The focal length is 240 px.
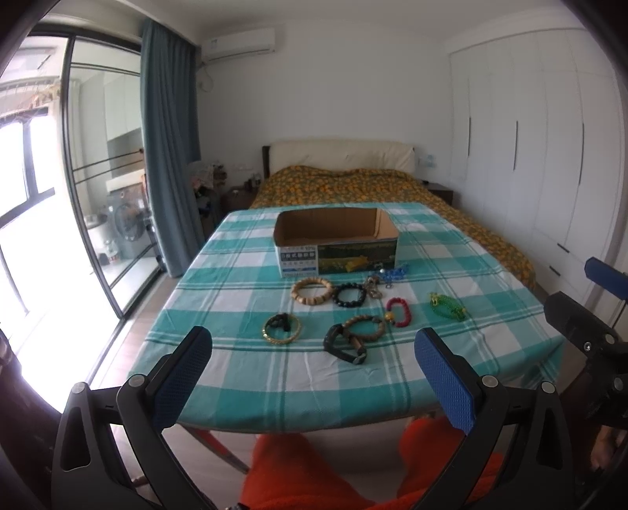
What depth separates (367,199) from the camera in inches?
80.21

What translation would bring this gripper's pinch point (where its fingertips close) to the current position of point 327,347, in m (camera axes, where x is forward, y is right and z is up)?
(0.217, 0.023, -0.097)

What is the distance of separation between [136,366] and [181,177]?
1882 millimetres

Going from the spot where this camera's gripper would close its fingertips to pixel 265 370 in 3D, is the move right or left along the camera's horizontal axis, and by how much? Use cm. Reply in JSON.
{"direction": "left", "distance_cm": 6.8}

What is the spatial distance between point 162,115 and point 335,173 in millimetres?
1742

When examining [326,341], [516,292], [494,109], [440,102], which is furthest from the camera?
[440,102]

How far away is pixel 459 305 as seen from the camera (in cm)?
42.7

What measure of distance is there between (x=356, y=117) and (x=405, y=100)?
659 millimetres

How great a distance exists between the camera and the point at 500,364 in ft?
0.927

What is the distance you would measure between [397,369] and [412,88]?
3.020 m

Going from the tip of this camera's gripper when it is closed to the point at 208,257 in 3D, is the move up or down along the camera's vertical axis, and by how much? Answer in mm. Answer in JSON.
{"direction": "up", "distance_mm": 41}

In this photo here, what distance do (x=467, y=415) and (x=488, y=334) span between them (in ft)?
1.325

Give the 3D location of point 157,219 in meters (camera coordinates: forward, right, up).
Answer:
(1.651, -1.241, 0.329)

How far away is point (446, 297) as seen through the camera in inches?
16.95

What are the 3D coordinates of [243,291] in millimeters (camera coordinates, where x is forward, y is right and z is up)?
(509, -149, -69)

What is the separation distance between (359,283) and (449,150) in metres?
2.967

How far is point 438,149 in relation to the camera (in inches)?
99.00

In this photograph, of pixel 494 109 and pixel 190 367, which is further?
pixel 494 109

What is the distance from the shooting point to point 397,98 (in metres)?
2.209

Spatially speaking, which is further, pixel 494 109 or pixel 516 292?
pixel 494 109

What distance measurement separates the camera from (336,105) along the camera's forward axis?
7.453 ft

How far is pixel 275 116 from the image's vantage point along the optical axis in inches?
91.37

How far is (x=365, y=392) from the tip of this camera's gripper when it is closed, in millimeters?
229

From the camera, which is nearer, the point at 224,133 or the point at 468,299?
the point at 468,299

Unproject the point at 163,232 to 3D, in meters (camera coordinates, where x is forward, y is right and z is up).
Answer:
(1.726, -1.218, 0.224)

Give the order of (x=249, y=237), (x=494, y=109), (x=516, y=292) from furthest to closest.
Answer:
1. (x=494, y=109)
2. (x=249, y=237)
3. (x=516, y=292)

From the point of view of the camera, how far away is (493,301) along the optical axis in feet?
1.370
